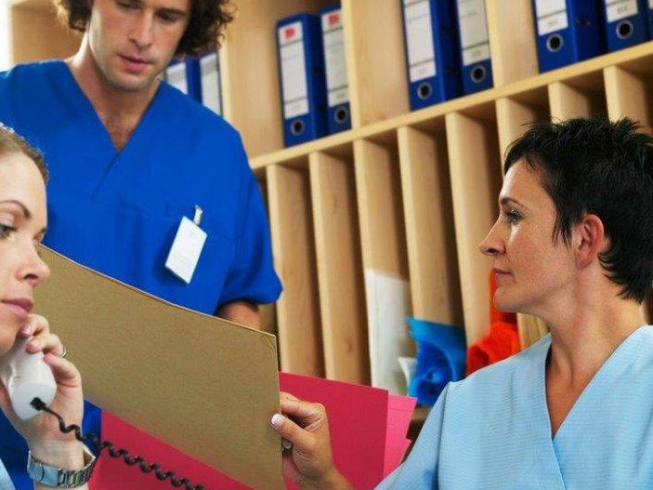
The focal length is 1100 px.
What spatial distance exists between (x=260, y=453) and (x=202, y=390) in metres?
0.12

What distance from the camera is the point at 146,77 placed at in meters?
1.90

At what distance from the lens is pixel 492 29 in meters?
2.39

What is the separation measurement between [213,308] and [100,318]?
729mm

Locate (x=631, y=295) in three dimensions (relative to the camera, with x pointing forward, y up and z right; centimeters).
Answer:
(160, -7, 44)

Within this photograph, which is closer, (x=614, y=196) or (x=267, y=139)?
(x=614, y=196)

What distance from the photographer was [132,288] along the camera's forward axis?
1193 millimetres

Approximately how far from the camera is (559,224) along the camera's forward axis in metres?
1.59

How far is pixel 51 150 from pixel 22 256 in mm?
845

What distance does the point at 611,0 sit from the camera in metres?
2.30

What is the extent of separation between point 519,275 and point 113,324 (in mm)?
623

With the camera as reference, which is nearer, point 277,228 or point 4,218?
point 4,218

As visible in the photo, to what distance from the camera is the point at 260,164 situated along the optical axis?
2815mm

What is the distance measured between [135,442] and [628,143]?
83cm

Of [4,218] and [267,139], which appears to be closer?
[4,218]

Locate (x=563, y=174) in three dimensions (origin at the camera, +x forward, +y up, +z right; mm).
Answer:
(1616, 104, 348)

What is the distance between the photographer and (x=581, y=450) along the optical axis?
57.0 inches

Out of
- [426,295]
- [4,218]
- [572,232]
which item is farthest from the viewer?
[426,295]

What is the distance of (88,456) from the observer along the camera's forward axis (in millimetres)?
1290

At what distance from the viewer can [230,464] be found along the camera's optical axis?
1.36 m

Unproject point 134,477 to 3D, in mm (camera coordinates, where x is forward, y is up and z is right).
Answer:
(1555, -328, -272)

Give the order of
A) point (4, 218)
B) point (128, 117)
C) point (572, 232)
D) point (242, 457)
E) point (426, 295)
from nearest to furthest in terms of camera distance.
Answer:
1. point (4, 218)
2. point (242, 457)
3. point (572, 232)
4. point (128, 117)
5. point (426, 295)

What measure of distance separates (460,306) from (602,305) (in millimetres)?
1049
